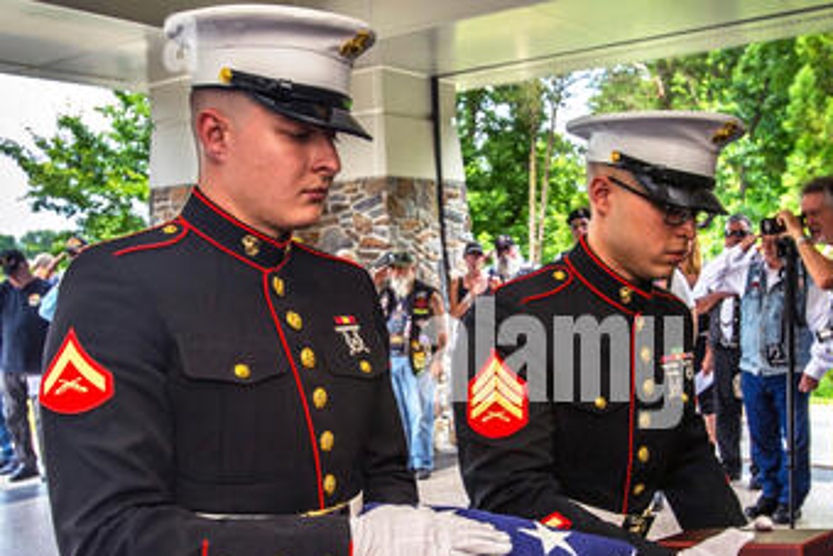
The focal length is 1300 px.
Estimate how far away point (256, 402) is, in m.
1.835
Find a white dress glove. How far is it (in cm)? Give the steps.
Pixel: (422, 542)
Opposite edges: (354, 540), (510, 544)
Size in pixels = sqrt((510 - 354)^2 + (544 - 540)^2) = 156 px
Actual size ≈ 20.0 cm
Depth = focal length * actual size / size in pixels = 1300 * 20.0 / 156 = 166.7 cm
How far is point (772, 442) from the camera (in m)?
6.300
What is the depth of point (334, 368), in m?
1.954
